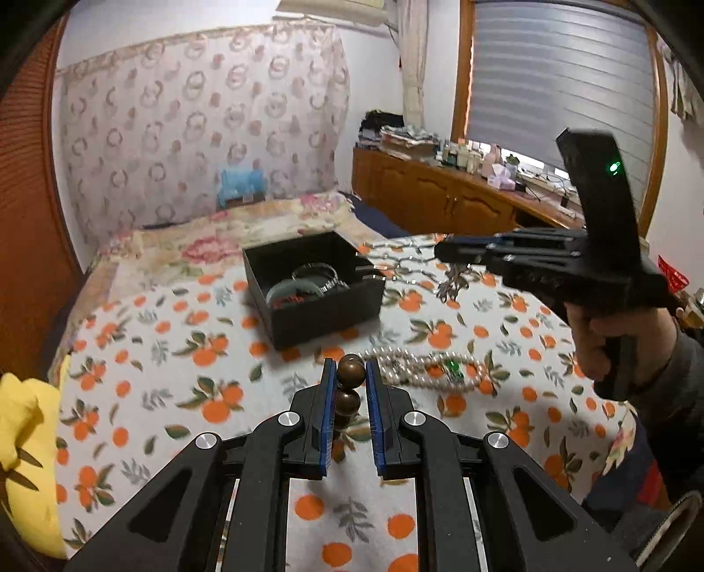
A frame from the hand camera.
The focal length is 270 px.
(1) Guess how far the spot at pixel <310, 471> is from the lens. A rough figure will do. Say it as you would aloud.
Solution: Seven centimetres.
(2) distance from camera to the spot at pixel <279, 118>? A rough figure will do. Say it as you would aloud.
Solution: One hundred sixty-eight centimetres.
(3) depth check: the spot at pixel <556, 279> beyond the spot at pixel <507, 425>?
Solution: No.
(4) which one is more distant the spot at pixel <405, 68> or the spot at pixel <400, 318>
Solution: The spot at pixel <405, 68>.
